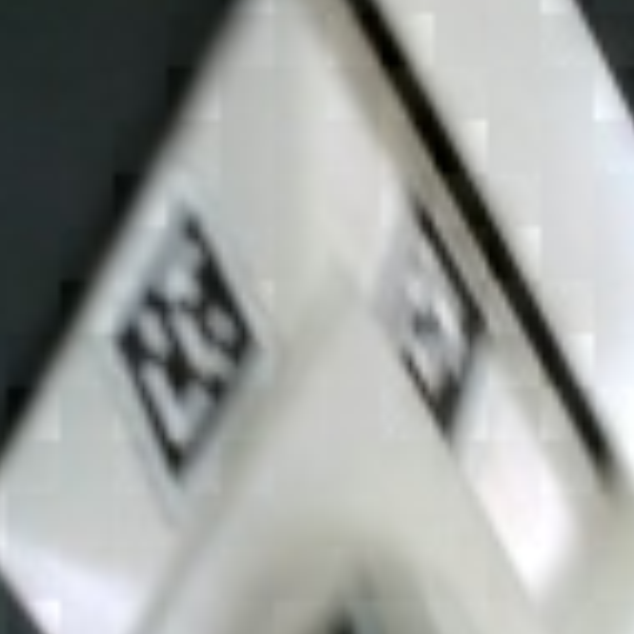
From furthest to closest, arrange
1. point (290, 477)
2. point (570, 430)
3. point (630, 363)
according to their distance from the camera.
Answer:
point (570, 430)
point (630, 363)
point (290, 477)

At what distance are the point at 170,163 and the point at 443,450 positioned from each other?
0.066 metres

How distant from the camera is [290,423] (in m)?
0.135

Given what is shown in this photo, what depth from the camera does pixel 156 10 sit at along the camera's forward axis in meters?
0.188

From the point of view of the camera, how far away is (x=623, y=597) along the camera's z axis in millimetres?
188

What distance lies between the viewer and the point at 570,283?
173 mm

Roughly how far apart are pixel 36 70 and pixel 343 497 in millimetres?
83

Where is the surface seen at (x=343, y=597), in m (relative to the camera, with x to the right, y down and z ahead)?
(0.003, 0.019, 0.128)

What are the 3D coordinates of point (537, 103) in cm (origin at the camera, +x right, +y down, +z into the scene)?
(3.4, -1.9, 16.7)

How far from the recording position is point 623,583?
190 millimetres

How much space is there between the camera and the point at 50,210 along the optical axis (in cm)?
19.1

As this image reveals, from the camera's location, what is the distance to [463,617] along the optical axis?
138mm

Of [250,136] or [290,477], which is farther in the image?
[250,136]

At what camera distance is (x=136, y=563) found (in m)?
0.181

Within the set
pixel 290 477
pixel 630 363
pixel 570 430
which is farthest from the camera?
pixel 570 430

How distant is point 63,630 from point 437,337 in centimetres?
7.4

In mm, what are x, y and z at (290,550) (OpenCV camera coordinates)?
(-3, 17, 136)

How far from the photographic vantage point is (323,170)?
0.179 metres

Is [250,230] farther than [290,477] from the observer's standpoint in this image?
Yes

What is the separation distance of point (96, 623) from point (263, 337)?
42 mm

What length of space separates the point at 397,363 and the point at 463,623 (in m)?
0.022

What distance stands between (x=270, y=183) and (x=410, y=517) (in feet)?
0.177
